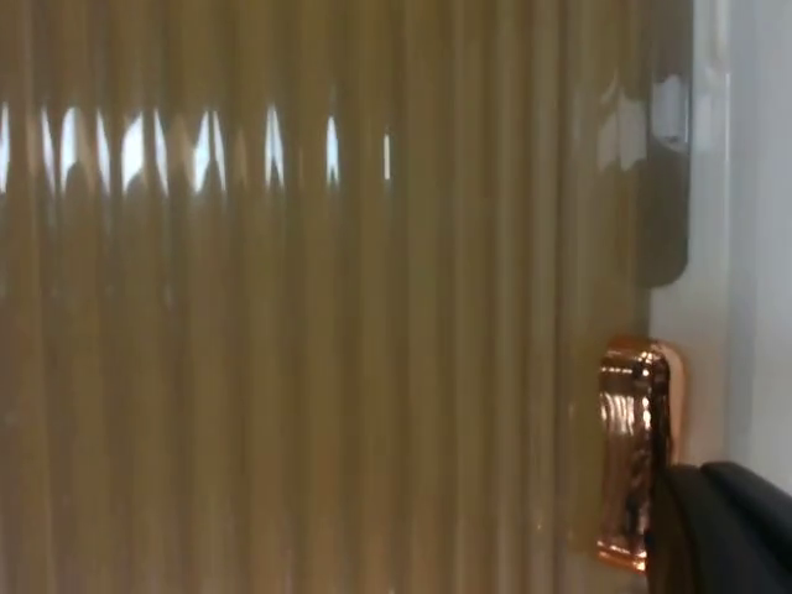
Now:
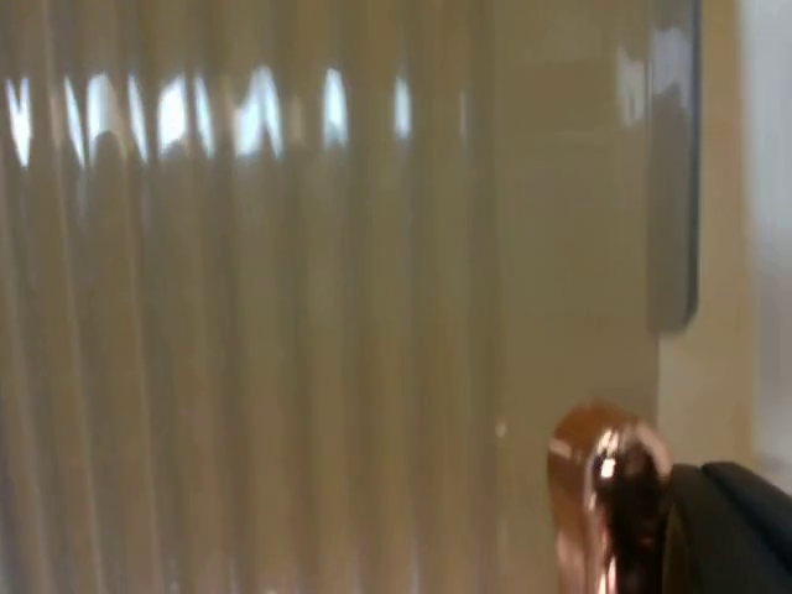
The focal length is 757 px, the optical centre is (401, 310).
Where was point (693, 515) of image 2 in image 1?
on the gripper
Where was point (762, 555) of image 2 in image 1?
on the gripper
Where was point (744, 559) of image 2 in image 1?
on the gripper
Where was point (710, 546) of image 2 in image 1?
on the gripper
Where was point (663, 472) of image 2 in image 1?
on the gripper
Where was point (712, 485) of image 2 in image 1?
on the gripper
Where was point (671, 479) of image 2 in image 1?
on the gripper
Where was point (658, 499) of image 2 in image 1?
on the gripper
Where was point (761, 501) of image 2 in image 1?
on the gripper
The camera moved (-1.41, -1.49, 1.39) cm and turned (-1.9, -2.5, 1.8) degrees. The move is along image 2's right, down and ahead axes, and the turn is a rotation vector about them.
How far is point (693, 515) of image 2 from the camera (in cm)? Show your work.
Match in image 1: it moves with the camera, so can't triangulate
Depth: about 9.9 cm
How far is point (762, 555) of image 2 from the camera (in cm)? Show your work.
Match in image 1: it moves with the camera, so can't triangulate
Depth: about 9.0 cm
